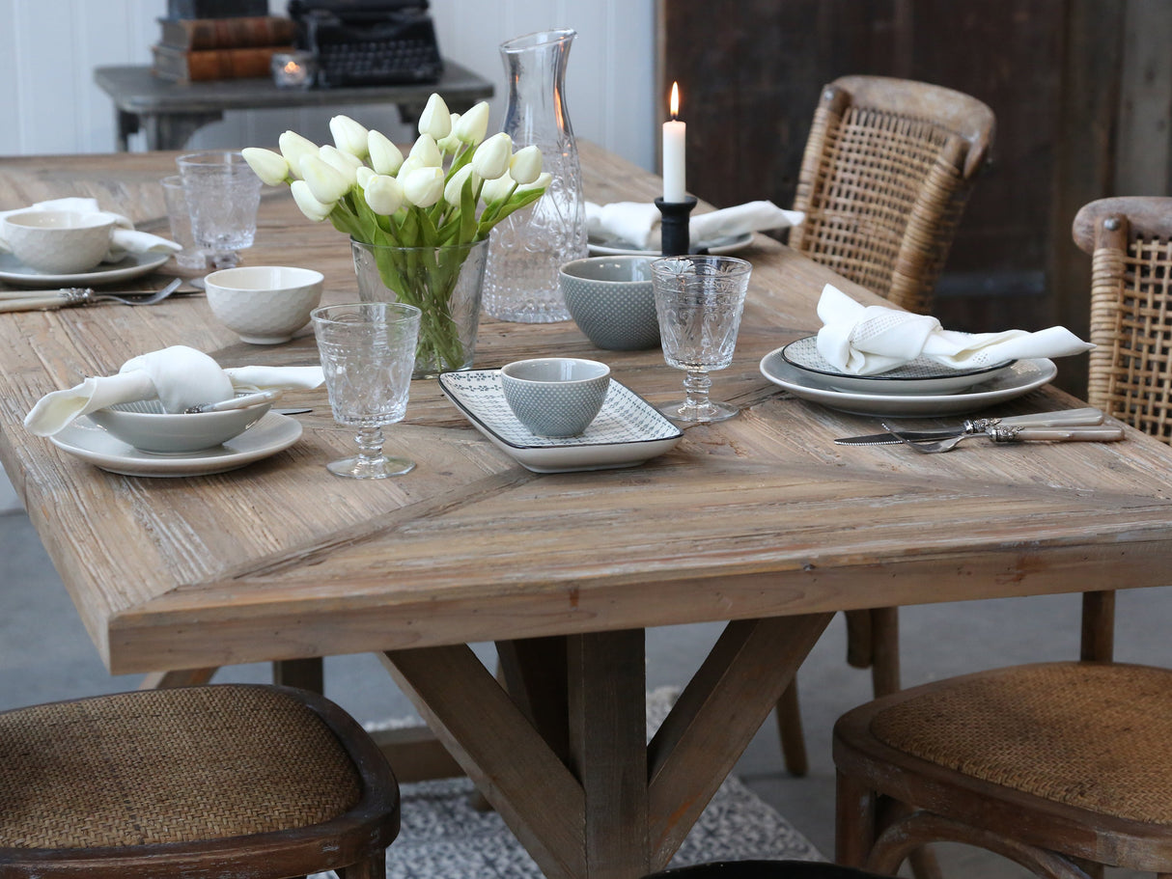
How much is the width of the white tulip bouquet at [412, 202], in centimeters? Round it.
Edge to edge, the white tulip bouquet at [412, 202] spans 24 centimeters.
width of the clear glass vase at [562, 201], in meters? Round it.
The clear glass vase at [562, 201] measures 0.09 meters across.
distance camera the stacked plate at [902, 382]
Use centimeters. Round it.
The distance between the lens and the stacked plate at [902, 382] is 205 centimeters.
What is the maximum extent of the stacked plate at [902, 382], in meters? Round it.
The actual length of the stacked plate at [902, 382] is close to 0.26 meters.
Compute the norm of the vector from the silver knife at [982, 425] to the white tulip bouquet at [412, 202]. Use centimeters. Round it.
The vector from the silver knife at [982, 425] to the white tulip bouquet at [412, 202] has a length of 55 centimeters.
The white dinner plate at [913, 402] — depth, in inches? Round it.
The camera sees the white dinner plate at [913, 402] at a depth of 80 inches.
